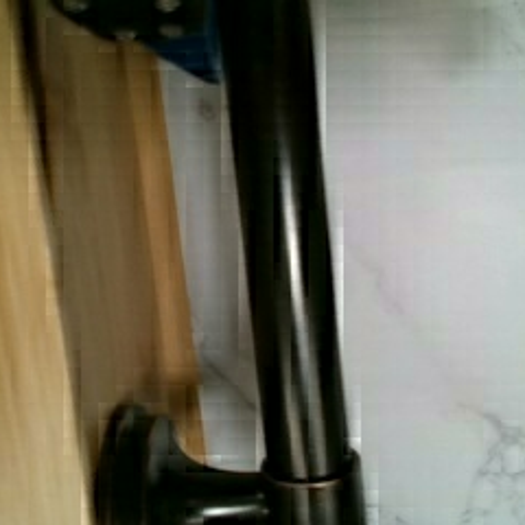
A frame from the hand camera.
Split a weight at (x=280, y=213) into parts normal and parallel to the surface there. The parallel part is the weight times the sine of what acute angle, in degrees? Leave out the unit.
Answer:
3
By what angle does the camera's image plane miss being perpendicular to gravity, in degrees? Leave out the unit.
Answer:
10
